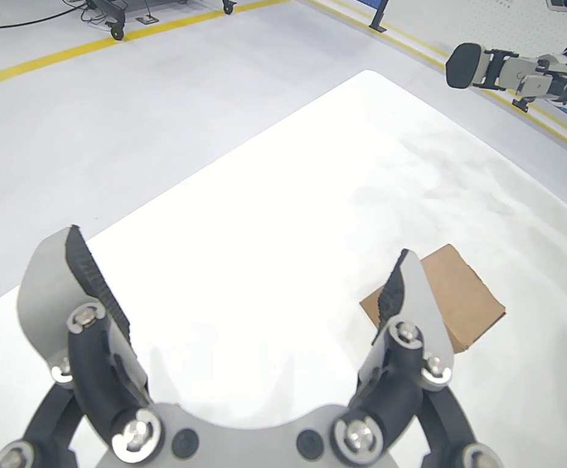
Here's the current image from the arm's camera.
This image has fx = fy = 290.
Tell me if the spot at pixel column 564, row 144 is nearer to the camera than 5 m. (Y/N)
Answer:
Y
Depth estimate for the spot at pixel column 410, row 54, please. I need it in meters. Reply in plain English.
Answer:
2.65 m from the camera.
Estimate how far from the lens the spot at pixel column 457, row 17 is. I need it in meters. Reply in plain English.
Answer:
It's 2.44 m away.
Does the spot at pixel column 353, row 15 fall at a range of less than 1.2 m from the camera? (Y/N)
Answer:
N
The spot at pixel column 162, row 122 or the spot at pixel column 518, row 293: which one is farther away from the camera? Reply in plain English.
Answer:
That would be the spot at pixel column 162, row 122.
